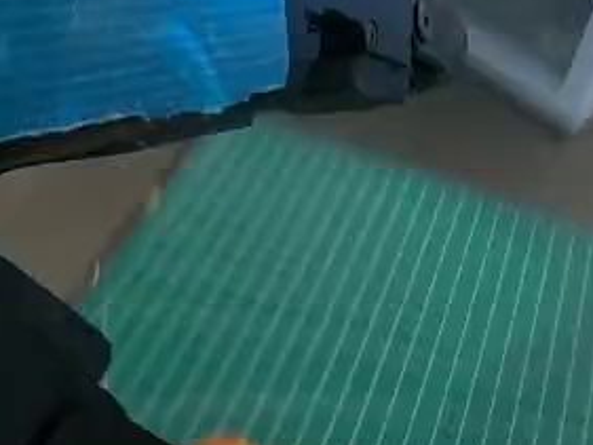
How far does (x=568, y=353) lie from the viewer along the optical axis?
1.177 feet

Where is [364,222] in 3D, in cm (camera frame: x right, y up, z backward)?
(3.3, 0.0, -40.1)

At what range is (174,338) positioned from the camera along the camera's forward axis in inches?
13.44

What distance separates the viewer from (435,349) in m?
0.35

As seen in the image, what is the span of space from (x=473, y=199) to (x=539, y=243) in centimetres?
4.0

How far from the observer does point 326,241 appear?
0.39 meters

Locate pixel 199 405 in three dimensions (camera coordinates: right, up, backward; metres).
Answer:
(-0.038, -0.071, -0.320)

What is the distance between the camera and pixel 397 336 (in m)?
0.35

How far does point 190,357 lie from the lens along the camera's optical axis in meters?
0.34

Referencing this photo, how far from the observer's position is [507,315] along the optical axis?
370mm

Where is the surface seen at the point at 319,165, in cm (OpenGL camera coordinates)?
(1.2, 2.9, -42.8)

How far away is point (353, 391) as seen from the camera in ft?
1.09

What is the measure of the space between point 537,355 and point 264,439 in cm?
12.6

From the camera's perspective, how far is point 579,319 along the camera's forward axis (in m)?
0.37
